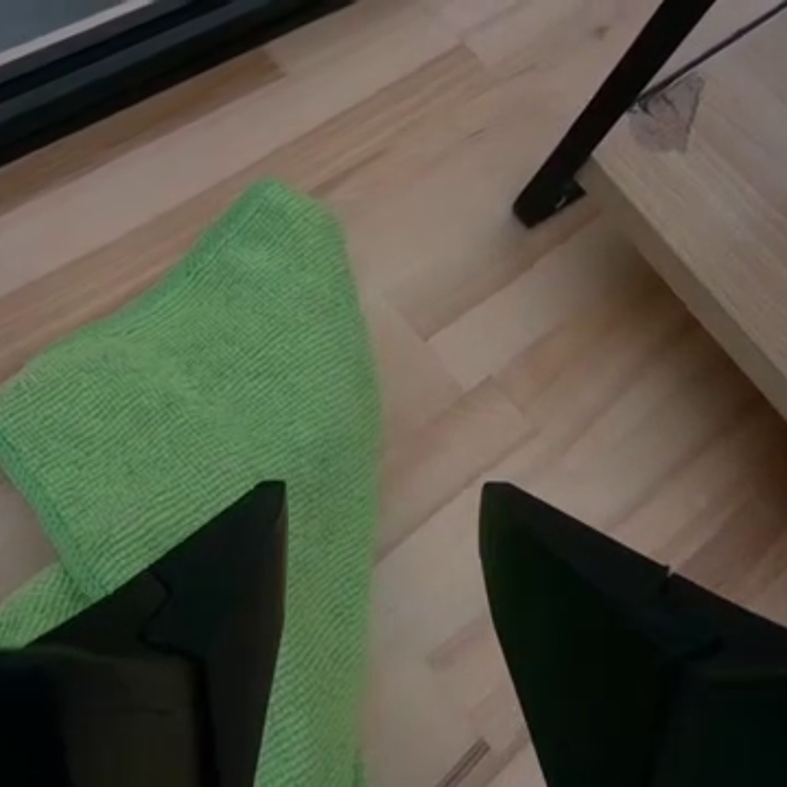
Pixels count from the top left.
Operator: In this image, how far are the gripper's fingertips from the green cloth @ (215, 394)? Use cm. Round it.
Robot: 10 centimetres
